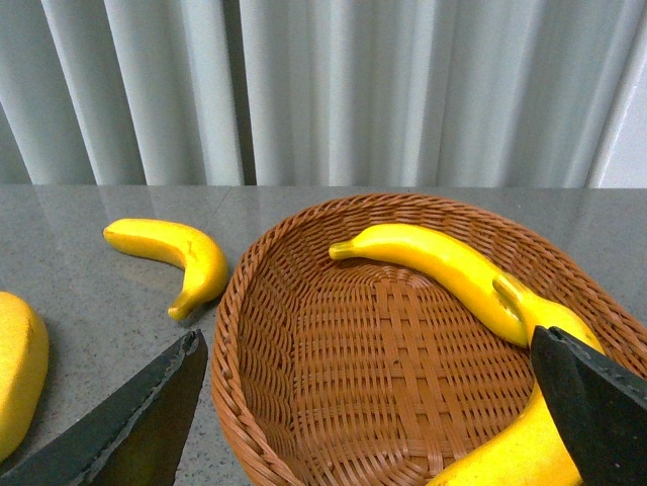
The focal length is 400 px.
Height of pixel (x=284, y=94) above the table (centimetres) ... 12.9
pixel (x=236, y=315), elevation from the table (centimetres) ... 6.1
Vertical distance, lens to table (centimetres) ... 22.4
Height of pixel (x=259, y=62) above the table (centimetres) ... 17.6
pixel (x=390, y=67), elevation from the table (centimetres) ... 16.5
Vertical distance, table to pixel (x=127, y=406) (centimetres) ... 16.5
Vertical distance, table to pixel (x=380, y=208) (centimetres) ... 5.8
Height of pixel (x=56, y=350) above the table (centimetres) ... 0.0
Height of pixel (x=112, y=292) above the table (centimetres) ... 0.0
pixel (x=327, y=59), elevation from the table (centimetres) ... 17.7
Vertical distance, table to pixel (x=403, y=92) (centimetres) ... 13.1
